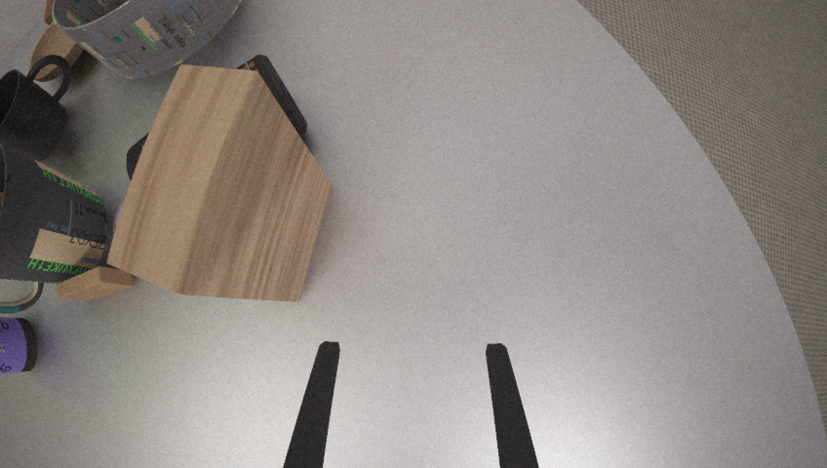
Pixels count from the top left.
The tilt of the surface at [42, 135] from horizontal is 86°.
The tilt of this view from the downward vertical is 10°.
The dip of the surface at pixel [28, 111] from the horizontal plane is 89°.
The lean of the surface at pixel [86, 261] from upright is 3°.
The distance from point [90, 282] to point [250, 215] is 18.5 cm.
